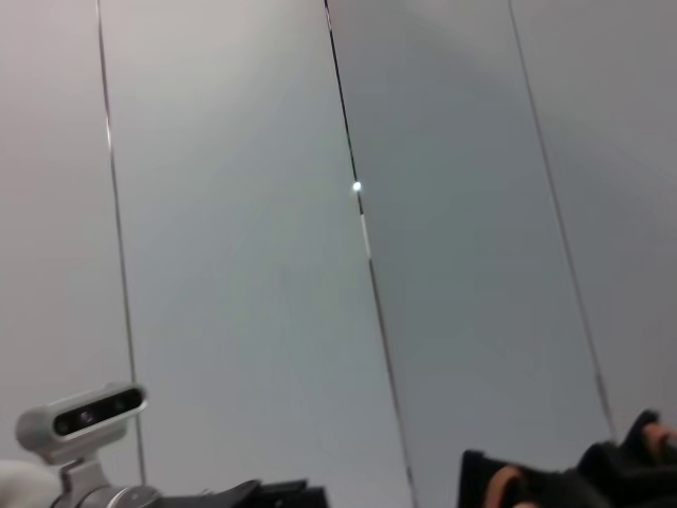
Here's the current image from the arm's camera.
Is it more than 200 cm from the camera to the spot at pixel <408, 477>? Nope
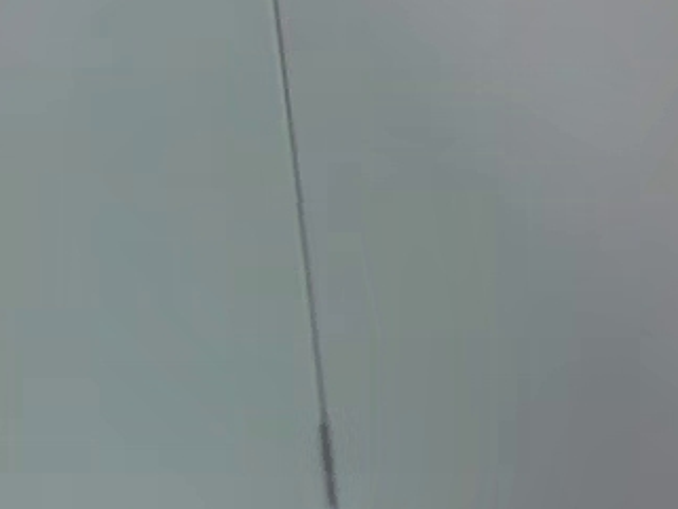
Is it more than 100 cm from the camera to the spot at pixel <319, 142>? Nope
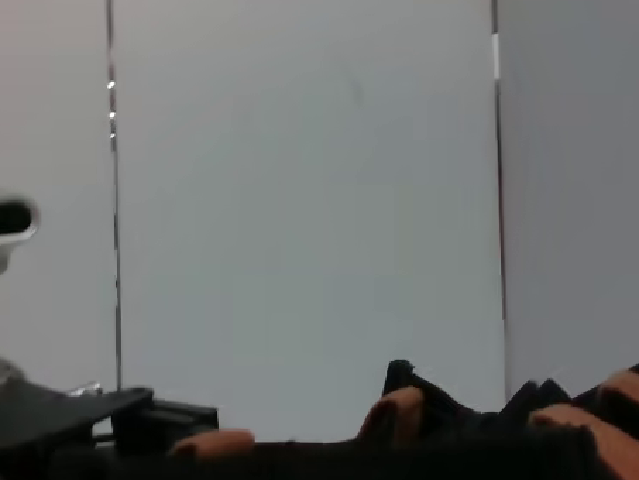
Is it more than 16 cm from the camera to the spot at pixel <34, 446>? Yep
